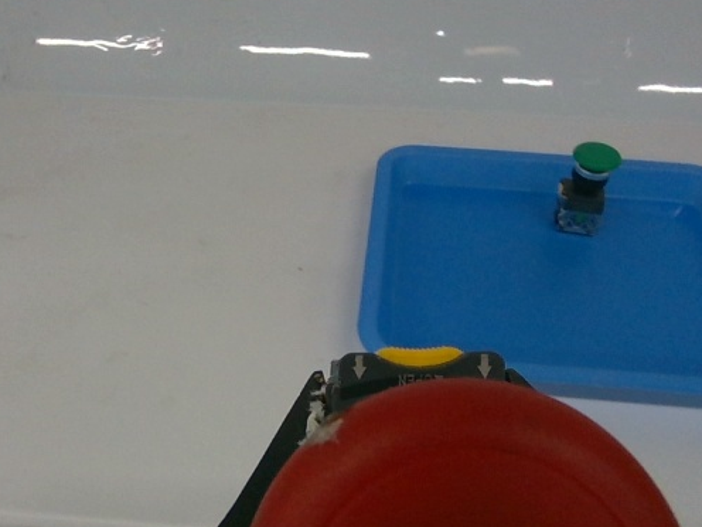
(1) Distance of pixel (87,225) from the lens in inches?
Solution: 20.4
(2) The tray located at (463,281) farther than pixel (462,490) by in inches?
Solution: 15.4
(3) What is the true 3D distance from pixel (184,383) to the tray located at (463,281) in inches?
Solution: 8.8
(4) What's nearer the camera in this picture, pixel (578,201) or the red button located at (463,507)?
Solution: red button located at (463,507)
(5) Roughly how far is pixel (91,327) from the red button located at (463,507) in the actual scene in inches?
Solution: 16.5
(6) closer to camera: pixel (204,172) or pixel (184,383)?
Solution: pixel (184,383)
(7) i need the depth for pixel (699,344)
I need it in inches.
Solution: 16.1
